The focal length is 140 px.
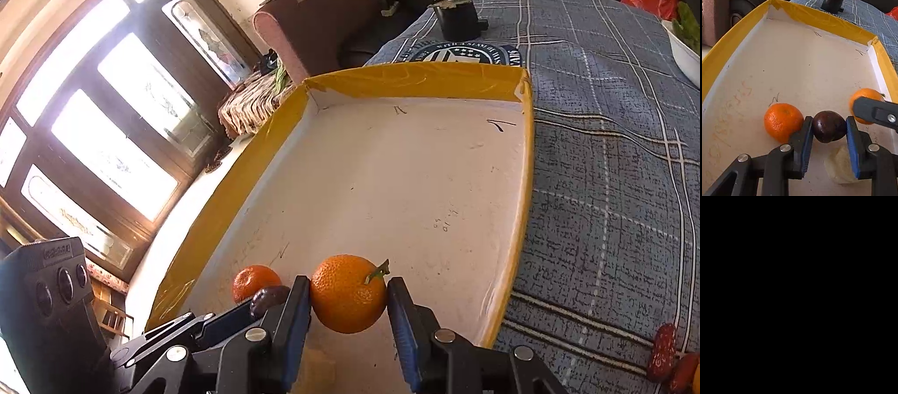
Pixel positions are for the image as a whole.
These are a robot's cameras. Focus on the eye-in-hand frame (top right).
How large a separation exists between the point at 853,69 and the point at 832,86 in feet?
0.198

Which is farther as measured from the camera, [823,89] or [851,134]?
[823,89]

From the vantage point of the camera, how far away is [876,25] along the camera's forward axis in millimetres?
402

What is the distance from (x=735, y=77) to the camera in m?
0.156

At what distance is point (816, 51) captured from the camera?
220mm

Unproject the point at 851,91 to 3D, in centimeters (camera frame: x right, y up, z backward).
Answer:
(7.1, 0.9, -18.8)

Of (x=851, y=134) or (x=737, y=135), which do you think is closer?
(x=851, y=134)

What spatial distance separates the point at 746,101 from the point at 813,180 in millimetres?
100

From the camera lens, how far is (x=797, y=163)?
77 mm

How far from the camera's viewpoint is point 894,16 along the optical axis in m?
0.849

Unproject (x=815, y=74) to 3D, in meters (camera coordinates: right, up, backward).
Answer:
(0.021, 0.031, -0.191)

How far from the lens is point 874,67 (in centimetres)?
23.4

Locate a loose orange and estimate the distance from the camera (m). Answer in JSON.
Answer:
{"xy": [783, 121], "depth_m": 0.110}

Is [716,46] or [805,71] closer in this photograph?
[716,46]

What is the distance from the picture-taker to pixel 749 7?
951 mm

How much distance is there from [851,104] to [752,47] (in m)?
0.153

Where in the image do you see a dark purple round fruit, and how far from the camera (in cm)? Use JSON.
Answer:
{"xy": [829, 131], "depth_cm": 10.7}

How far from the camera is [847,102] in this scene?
17.5 cm
